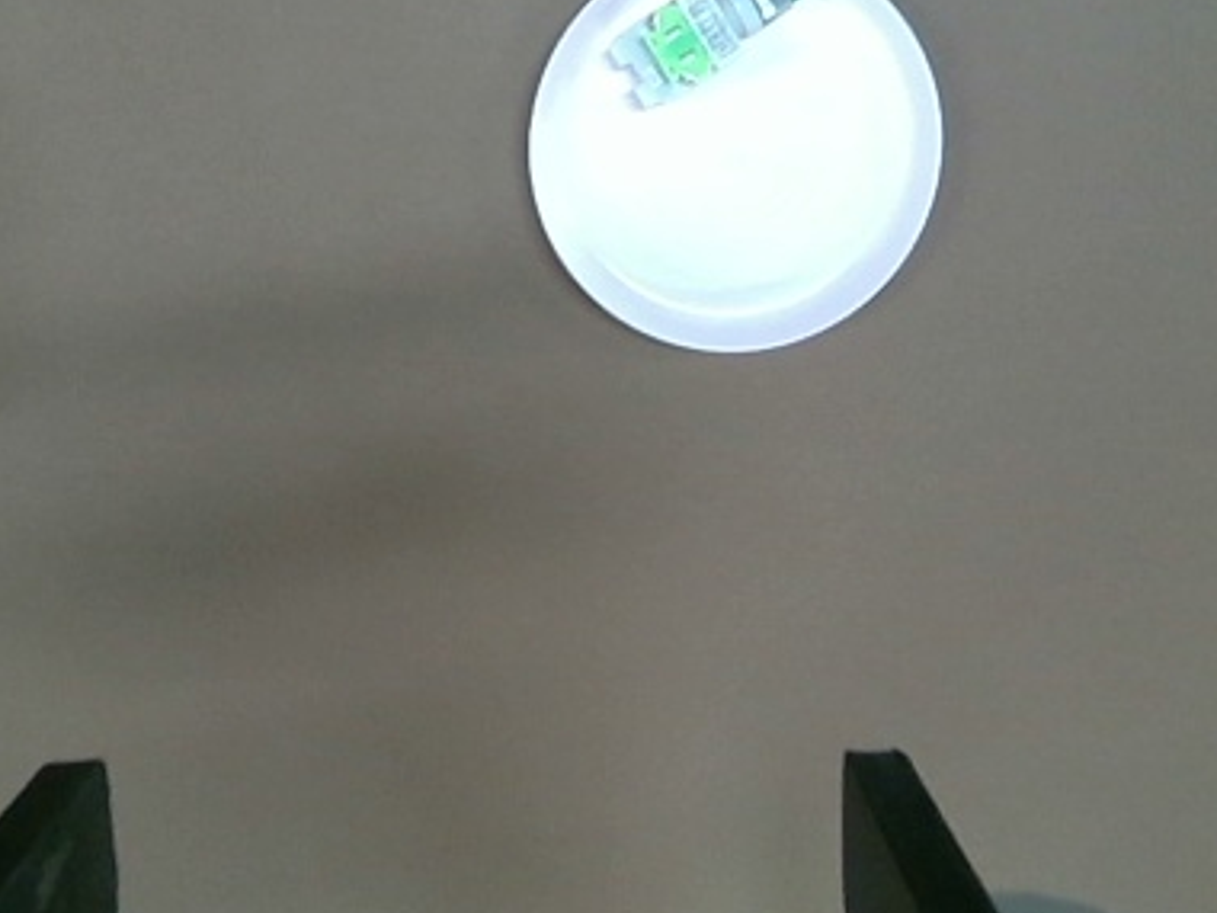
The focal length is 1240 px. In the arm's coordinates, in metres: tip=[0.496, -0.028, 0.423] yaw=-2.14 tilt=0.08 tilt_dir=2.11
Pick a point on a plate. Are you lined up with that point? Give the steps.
Plate: at (741, 209)
Where the gripper would land: (562, 278)
Gap right in the image ≈ 0.083 m
Gap up in the image ≈ 0.032 m
Image right, in the arm's axes = (cos(yaw), sin(yaw)) = (cos(-2.14), sin(-2.14)) = (-0.539, -0.842)
Image up, in the arm's axes = (-sin(yaw), cos(yaw)) = (0.842, -0.539)
Move = gap right × image right + gap up × image up = 0.083 × (-0.539, -0.842) + 0.032 × (0.842, -0.539) = (-0.018, -0.087) m
New position = tip + move = (0.496, -0.028) + (-0.018, -0.087) = (0.478, -0.115) m
Length of the move = √((-0.018)² + (-0.087)²) = 0.089 m
Lined up (within 0.02 m)? 0.089 ≥ 0.02, so no
